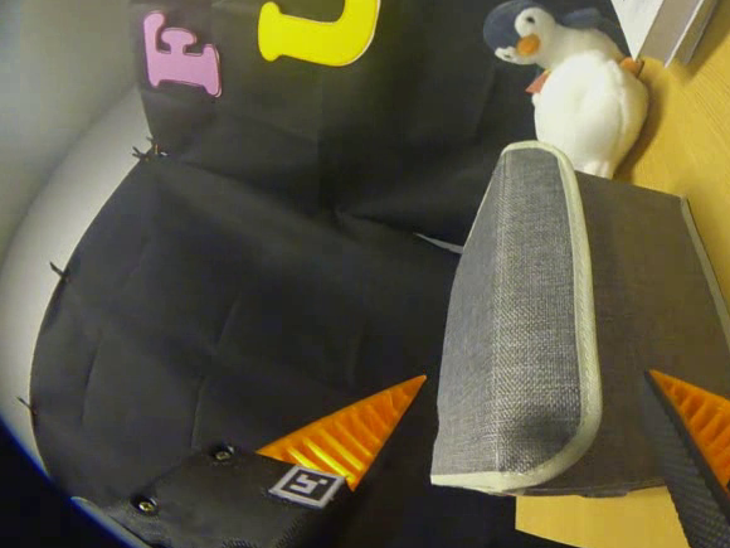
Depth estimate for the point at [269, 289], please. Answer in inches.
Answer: About 42.0in.
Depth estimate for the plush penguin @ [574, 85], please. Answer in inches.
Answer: About 14.2in.
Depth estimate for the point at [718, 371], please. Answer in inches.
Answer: About 7.3in.
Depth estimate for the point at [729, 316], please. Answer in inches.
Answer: About 8.2in.
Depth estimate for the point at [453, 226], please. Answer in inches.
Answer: About 45.4in.
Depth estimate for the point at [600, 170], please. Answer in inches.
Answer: About 15.1in.
